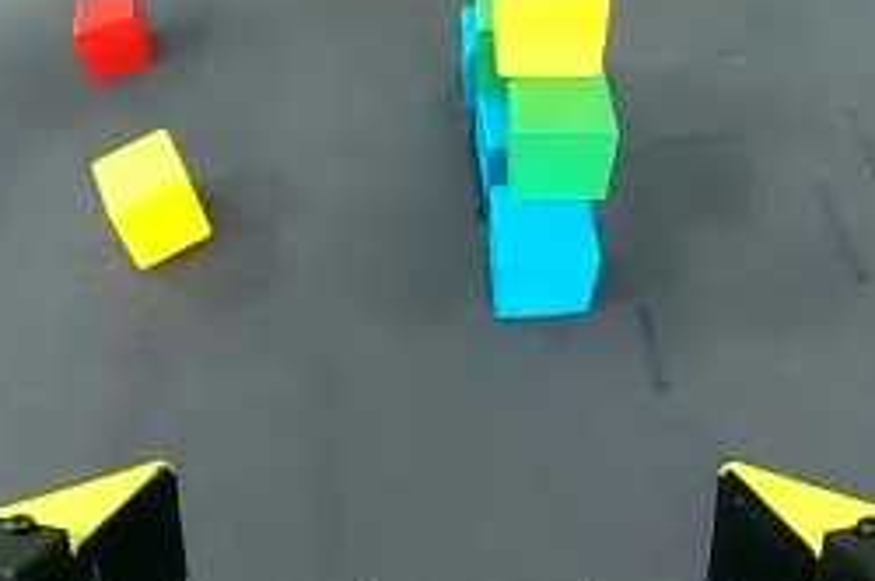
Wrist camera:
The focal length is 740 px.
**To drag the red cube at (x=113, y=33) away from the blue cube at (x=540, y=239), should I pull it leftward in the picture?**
yes

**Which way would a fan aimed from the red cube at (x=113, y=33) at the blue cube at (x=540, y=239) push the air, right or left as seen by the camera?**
right

